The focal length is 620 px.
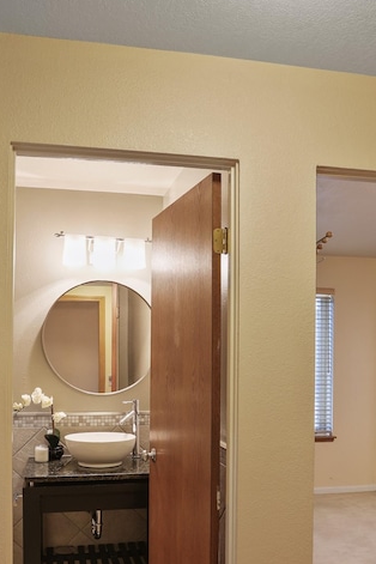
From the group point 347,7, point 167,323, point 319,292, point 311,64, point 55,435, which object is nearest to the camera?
point 347,7

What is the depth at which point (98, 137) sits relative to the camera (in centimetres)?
207

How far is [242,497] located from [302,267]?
84cm

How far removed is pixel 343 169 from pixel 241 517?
1302 mm

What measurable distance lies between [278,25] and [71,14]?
24.9 inches

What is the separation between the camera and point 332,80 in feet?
7.54

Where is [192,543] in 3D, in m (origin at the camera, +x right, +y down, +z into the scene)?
(0.02, 1.04, 2.37)

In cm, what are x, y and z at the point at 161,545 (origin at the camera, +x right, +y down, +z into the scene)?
(-13, 122, 277)

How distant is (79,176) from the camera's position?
12.6 feet

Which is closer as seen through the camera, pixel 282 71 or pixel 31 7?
pixel 31 7

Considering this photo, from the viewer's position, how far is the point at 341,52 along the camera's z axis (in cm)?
214

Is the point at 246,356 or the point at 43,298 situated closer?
the point at 246,356

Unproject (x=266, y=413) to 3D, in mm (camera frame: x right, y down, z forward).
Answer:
(274, 465, 2134)

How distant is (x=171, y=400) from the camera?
8.88ft

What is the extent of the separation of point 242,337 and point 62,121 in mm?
937

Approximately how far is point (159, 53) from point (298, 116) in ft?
1.76

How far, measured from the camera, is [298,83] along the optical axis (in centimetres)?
226

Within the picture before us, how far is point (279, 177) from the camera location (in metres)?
2.22

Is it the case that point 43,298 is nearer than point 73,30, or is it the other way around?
point 73,30

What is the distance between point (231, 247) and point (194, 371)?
55 cm

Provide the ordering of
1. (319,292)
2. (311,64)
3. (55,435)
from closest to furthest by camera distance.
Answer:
(311,64)
(55,435)
(319,292)

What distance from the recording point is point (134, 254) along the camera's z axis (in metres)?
4.08

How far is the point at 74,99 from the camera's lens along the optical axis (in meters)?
2.07
